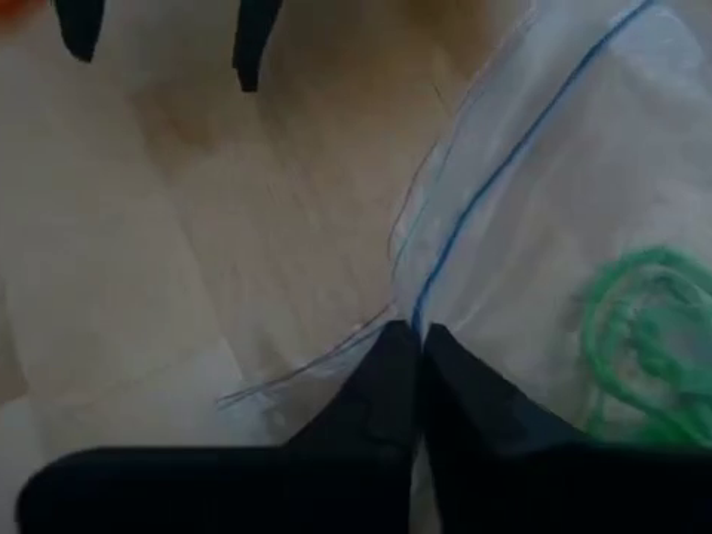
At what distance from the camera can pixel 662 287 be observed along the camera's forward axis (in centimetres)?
13.0

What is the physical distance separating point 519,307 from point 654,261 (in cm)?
4.1

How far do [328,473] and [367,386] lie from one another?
0.04 m

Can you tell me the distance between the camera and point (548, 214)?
140 mm

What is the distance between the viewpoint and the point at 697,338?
0.410 ft

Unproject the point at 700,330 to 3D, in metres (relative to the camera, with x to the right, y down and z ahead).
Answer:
(0.092, 0.017, 0.126)

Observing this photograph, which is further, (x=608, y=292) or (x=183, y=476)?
(x=608, y=292)

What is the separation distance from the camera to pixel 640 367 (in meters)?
0.12

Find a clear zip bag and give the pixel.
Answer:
(583,177)

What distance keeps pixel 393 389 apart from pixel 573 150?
0.11m

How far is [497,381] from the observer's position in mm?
75

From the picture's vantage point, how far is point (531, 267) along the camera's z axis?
0.13 m

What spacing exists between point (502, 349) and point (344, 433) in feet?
0.25

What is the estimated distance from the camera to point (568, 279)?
0.434 ft

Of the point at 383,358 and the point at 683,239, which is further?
the point at 683,239

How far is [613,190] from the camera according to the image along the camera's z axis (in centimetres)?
14.1

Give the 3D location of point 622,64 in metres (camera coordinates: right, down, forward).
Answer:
(0.085, -0.065, 0.152)

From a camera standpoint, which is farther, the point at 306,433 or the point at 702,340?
the point at 702,340
